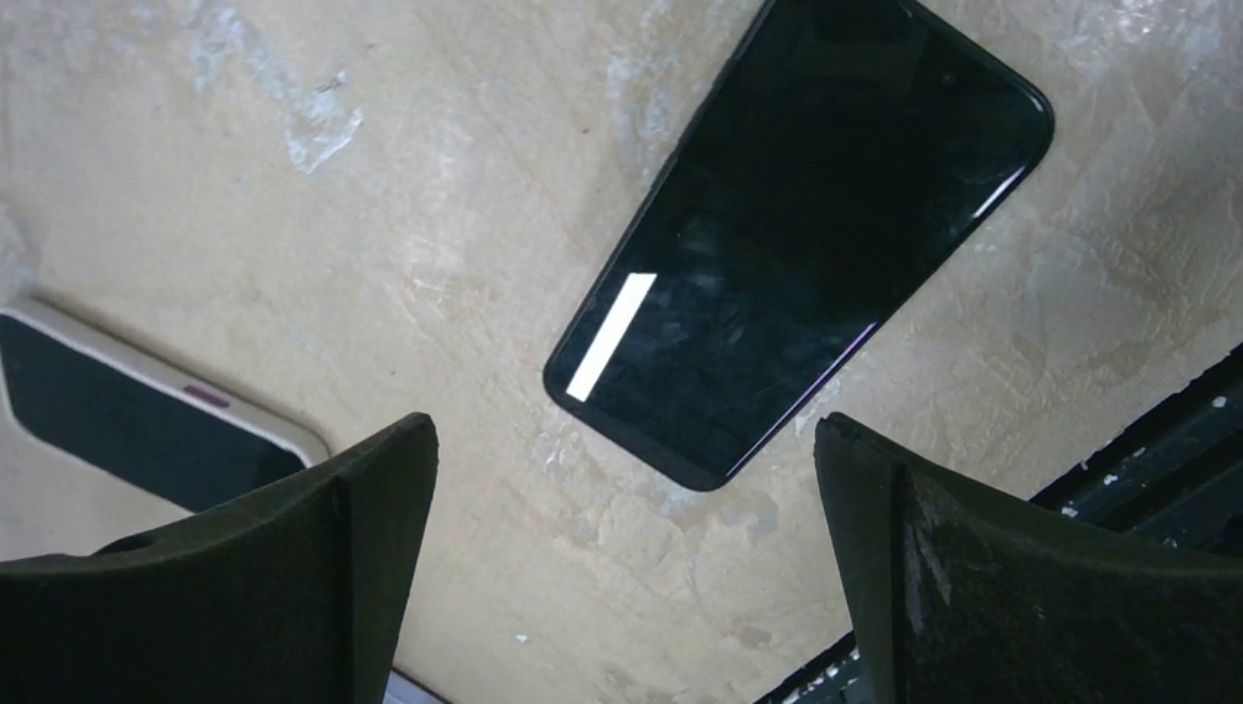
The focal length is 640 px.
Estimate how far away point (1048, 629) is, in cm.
6.7
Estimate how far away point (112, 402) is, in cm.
26.4
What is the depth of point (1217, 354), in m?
0.159
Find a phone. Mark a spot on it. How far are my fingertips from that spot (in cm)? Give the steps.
Where the fingertips would meet: at (626, 427), depth ≈ 15.0 cm
Phone: at (869, 132), depth ≈ 14.7 cm
Forward = object depth − fingertip depth = 14.7 − 15.0 = -0.3 cm
Right of the fingertips ≈ 5.7 cm
Down from the fingertips ≈ -6.9 cm
Distance = √(forward² + right² + down²) = √((-0.3)² + 5.7² + (-6.9)²) = 9.0 cm
